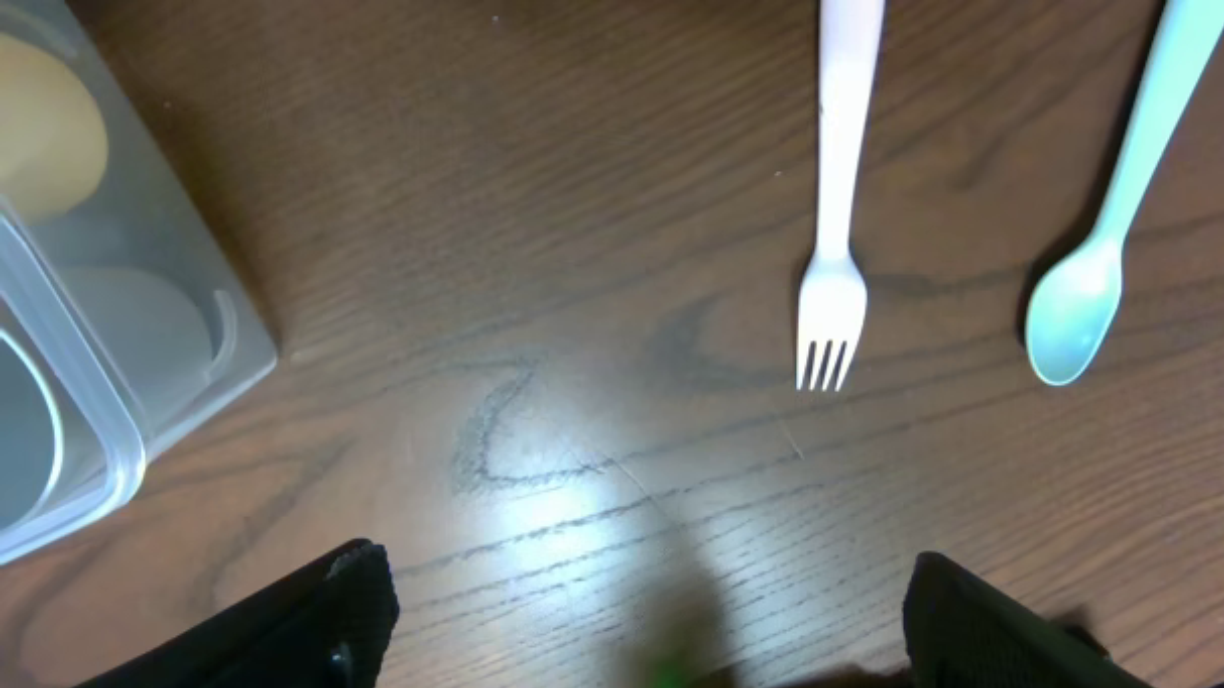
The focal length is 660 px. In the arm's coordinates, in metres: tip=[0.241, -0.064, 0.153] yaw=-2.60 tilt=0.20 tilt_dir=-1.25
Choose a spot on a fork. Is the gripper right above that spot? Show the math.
Fork: at (831, 295)
Spot straight below the gripper: (622, 349)
Error right in the picture ≈ 0.078 m
Error up in the picture ≈ 0.023 m
Picture right, in the arm's axes = (cos(yaw), sin(yaw)) = (cos(-2.60), sin(-2.60)) = (-0.857, -0.516)
Picture up, in the arm's axes = (-sin(yaw), cos(yaw)) = (0.516, -0.857)
Move = error right × picture right + error up × picture up = 0.078 × (-0.857, -0.516) + 0.023 × (0.516, -0.857) = (-0.055, -0.060) m
Goal = tip + move = (0.241, -0.064) + (-0.055, -0.060) = (0.186, -0.124) m
Length of the move = √((-0.055)² + (-0.060)²) = 0.081 m
Lined up (within 0.02 m)? 0.081 ≥ 0.02, so no
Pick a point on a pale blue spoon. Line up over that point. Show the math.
Pale blue spoon: at (1077, 291)
Spot straight below the gripper: (622, 349)
Error right in the picture ≈ 0.172 m
Error up in the picture ≈ 0.025 m
Picture right, in the arm's axes = (cos(yaw), sin(yaw)) = (cos(-2.60), sin(-2.60)) = (-0.857, -0.516)
Picture up, in the arm's axes = (-sin(yaw), cos(yaw)) = (0.516, -0.857)
Move = error right × picture right + error up × picture up = 0.172 × (-0.857, -0.516) + 0.025 × (0.516, -0.857) = (-0.135, -0.110) m
Goal = tip + move = (0.241, -0.064) + (-0.135, -0.110) = (0.106, -0.174) m
Length of the move = √((-0.135)² + (-0.110)²) = 0.174 m
Already lined up (within 0.02 m)? 0.174 ≥ 0.02, so no
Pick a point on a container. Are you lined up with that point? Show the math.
Container: at (136, 346)
Spot straight below the gripper: (622, 349)
Error right in the picture ≈ -0.140 m
Error up in the picture ≈ 0.015 m
Picture right, in the arm's axes = (cos(yaw), sin(yaw)) = (cos(-2.60), sin(-2.60)) = (-0.857, -0.516)
Picture up, in the arm's axes = (-sin(yaw), cos(yaw)) = (0.516, -0.857)
Move = error right × picture right + error up × picture up = -0.140 × (-0.857, -0.516) + 0.015 × (0.516, -0.857) = (0.128, 0.059) m
Goal = tip + move = (0.241, -0.064) + (0.128, 0.059) = (0.369, -0.005) m
Length of the move = √(0.128² + 0.059²) = 0.141 m
Lined up (within 0.02 m)? 0.141 ≥ 0.02, so no
